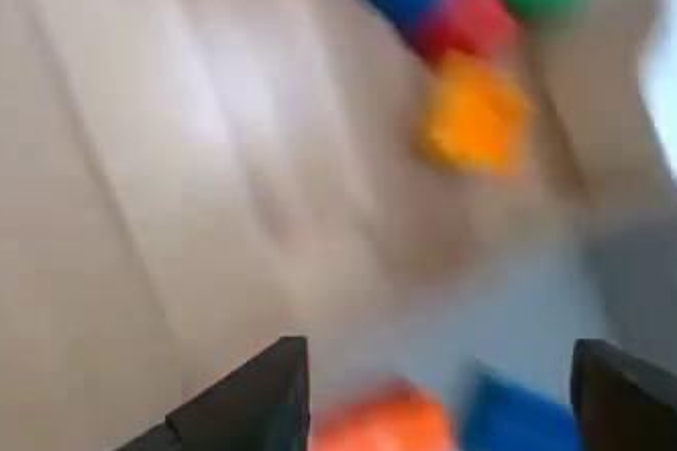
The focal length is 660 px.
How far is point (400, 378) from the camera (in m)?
0.26
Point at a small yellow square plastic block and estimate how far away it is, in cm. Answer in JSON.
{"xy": [480, 115], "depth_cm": 25.0}
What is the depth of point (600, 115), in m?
0.25
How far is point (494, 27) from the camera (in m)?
0.25
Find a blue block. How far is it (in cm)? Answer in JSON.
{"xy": [521, 435], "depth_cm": 26.0}
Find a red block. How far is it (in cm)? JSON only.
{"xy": [470, 25], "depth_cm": 24.9}
